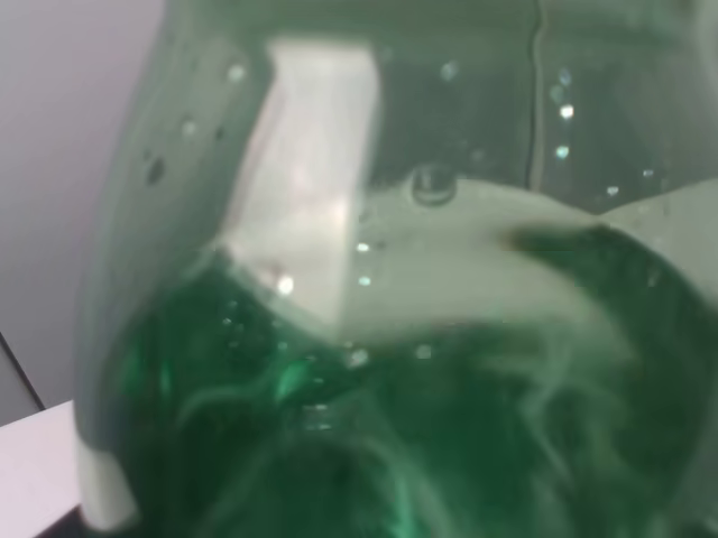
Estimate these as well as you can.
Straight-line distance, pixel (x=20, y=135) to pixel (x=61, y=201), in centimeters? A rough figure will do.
around 4cm
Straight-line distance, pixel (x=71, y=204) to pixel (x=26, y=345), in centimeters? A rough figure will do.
around 9cm
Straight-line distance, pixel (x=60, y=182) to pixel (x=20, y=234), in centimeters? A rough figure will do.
around 4cm
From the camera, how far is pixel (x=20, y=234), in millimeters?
around 394mm
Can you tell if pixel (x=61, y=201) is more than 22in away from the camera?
nope
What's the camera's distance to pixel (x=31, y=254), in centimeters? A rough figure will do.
around 40cm
